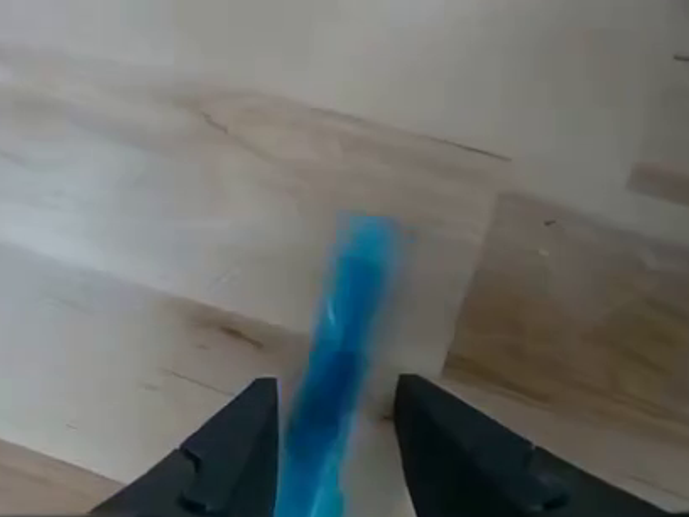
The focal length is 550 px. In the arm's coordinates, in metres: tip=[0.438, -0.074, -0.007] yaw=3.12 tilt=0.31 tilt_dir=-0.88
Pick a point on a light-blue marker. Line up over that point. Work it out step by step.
Light-blue marker: pixel (355, 289)
Where the gripper would land: (343, 399)
Offset right in the image ≈ 0.002 m
Offset up in the image ≈ 0.022 m
Image right, in the arm's axes = (cos(yaw), sin(yaw)) = (cos(3.12), sin(3.12)) = (-1.000, 0.022)
Image up, in the arm's axes = (-sin(yaw), cos(yaw)) = (-0.022, -1.000)
Move = offset right * image right + offset up * image up = 0.002 * (-1.000, 0.022) + 0.022 * (-0.022, -1.000) = (-0.002, -0.022) m
Target = tip + move = (0.438, -0.074) + (-0.002, -0.022) = (0.436, -0.096) m
Length of the move = sqrt((-0.002)^2 + (-0.022)^2) = 0.022 m
Lined up already (within 0.02 m)? 0.022 >= 0.02, so no
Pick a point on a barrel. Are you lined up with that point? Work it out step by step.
Barrel: pixel (325, 397)
Where the gripper would land: (343, 399)
Offset right in the image ≈ -0.004 m
Offset up in the image ≈ 0.001 m
Image right, in the arm's axes = (cos(yaw), sin(yaw)) = (cos(3.12), sin(3.12)) = (-1.000, 0.022)
Image up, in the arm's axes = (-sin(yaw), cos(yaw)) = (-0.022, -1.000)
Move = offset right * image right + offset up * image up = -0.004 * (-1.000, 0.022) + 0.001 * (-0.022, -1.000) = (0.004, -0.001) m
Target = tip + move = (0.438, -0.074) + (0.004, -0.001) = (0.442, -0.075) m
Length of the move = sqrt(0.004^2 + (-0.001)^2) = 0.004 m
Lined up (within 0.02 m)? 0.004 < 0.02, so yes
